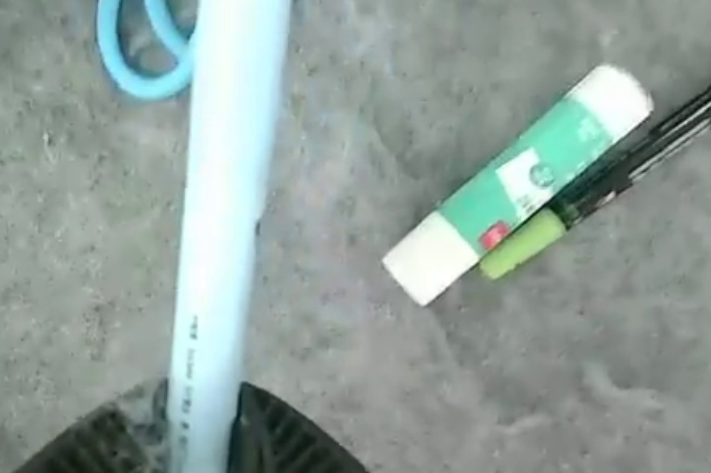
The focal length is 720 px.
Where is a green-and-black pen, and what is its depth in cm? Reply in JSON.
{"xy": [706, 113], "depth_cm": 21.4}
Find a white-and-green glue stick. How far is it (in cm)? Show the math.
Location: (599, 113)
Opposite edges: (496, 157), (540, 207)
Size in pixels = √((540 - 496)² + (207 - 157)²) = 67 px
Real size ≈ 1.9 cm
Distance = focal length · real size / size in pixels = 720 · 1.9 / 67 = 20.4 cm
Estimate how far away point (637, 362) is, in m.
0.246
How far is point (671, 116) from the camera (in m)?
0.216
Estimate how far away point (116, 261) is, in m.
0.226
